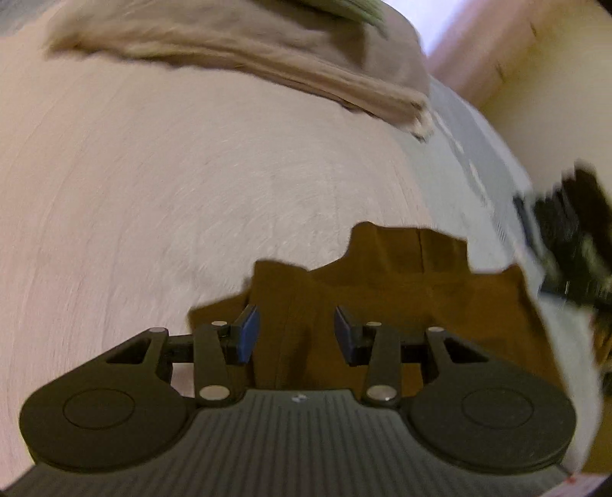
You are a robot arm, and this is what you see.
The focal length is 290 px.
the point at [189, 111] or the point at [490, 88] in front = point at [189, 111]
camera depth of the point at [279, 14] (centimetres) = 31.5
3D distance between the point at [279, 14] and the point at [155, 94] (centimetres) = 21.5
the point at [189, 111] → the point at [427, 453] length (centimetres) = 34.7
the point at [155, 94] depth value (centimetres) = 27.7
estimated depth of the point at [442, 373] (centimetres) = 6.3
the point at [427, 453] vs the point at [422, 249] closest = point at [427, 453]
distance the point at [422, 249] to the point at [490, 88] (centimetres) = 179.5
